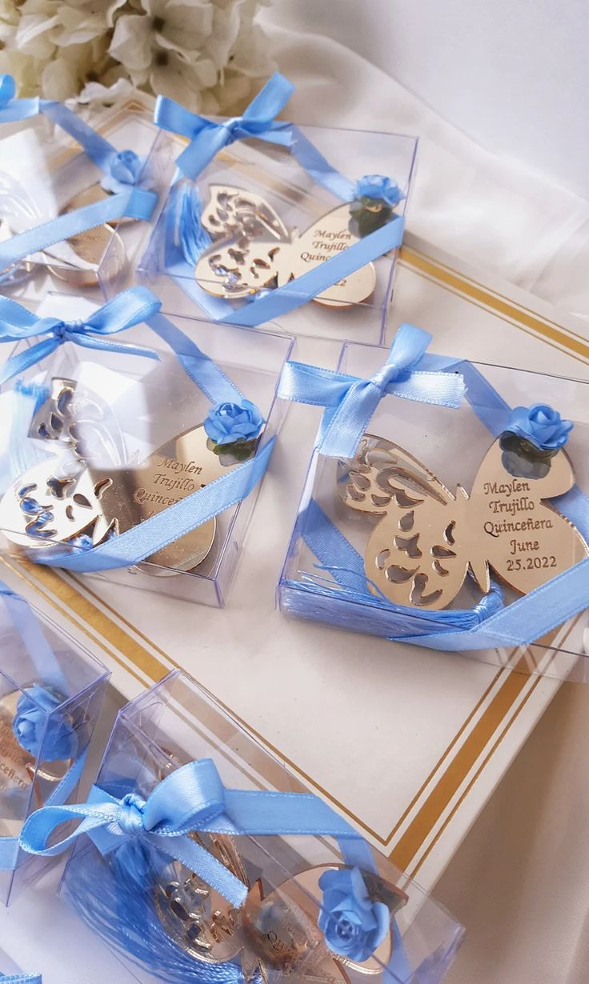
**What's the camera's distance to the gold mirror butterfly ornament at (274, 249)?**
40.4 cm

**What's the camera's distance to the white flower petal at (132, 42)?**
42.7 cm

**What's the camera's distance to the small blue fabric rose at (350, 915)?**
30.0 cm

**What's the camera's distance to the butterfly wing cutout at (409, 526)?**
34.9 cm

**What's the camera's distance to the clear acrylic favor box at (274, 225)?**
41.0 cm

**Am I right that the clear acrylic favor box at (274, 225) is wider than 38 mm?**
Yes

